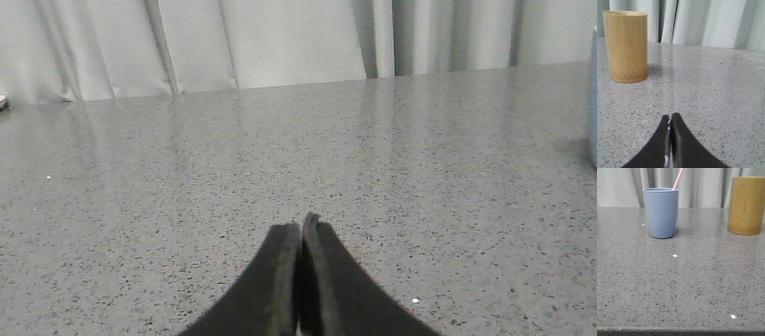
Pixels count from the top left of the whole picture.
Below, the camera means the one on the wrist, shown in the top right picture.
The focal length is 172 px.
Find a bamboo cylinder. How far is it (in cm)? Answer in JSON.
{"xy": [625, 46], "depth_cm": 30.9}
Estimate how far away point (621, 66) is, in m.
0.33
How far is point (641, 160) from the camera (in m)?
0.07
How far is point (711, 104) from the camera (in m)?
0.29
